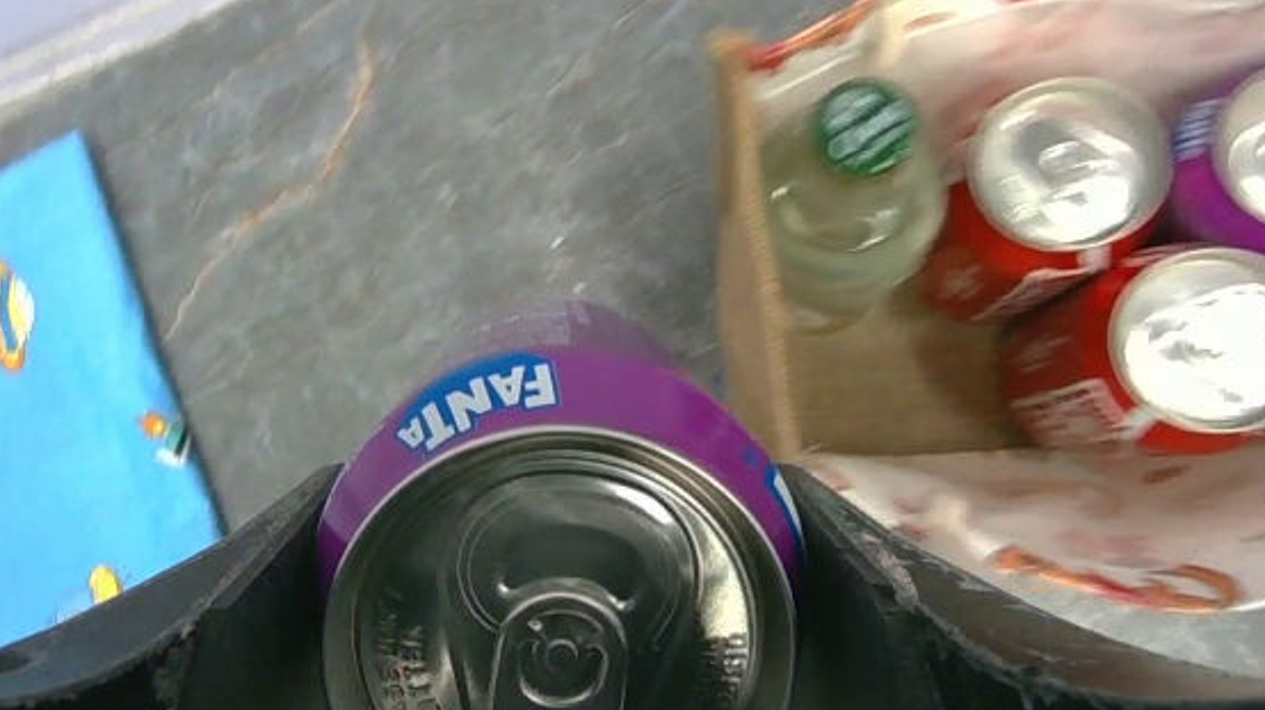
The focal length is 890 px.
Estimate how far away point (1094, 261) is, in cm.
27.2
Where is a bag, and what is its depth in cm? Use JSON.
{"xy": [887, 407], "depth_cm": 37.6}
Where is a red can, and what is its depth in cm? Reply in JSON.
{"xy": [1165, 357], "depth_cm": 25.7}
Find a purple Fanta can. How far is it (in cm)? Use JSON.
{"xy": [1236, 133], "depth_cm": 26.3}
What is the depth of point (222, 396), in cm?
43.7
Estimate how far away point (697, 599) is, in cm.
10.3
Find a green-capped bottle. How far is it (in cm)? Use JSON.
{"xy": [850, 172], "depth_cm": 23.0}
